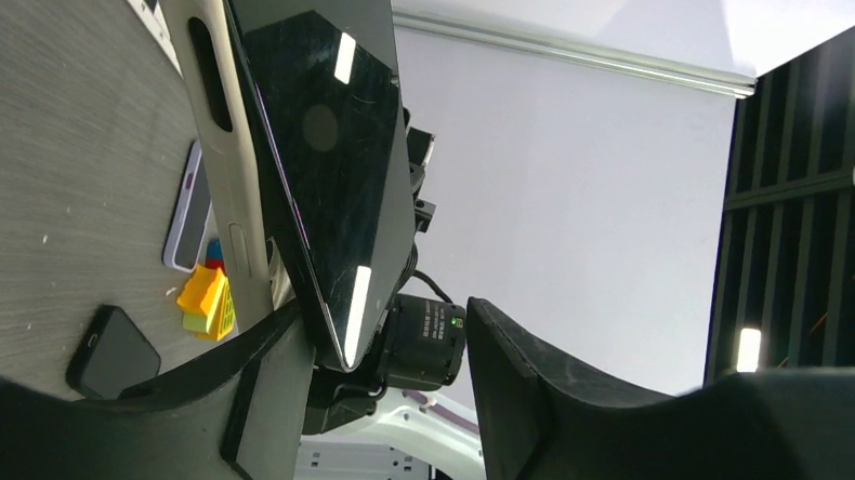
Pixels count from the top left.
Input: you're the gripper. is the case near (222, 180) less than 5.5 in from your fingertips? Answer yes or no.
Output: Yes
